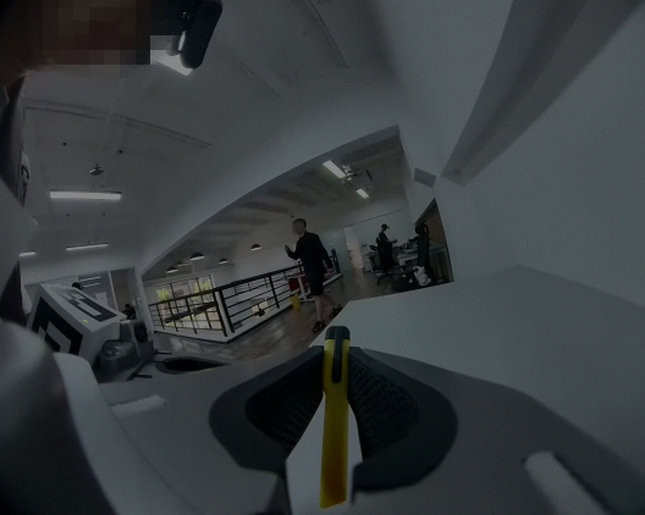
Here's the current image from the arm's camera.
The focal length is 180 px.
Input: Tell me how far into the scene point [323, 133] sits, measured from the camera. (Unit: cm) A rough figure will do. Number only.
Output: 171
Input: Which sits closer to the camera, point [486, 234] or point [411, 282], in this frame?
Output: point [486, 234]
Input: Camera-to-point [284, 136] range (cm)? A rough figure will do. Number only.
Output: 190
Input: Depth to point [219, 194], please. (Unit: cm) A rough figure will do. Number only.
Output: 240
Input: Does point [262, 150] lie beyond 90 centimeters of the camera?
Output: yes
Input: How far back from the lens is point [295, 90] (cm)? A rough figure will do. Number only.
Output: 178
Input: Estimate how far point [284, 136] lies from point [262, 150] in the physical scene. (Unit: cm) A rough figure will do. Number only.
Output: 33
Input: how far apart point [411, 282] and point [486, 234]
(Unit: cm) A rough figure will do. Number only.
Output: 122
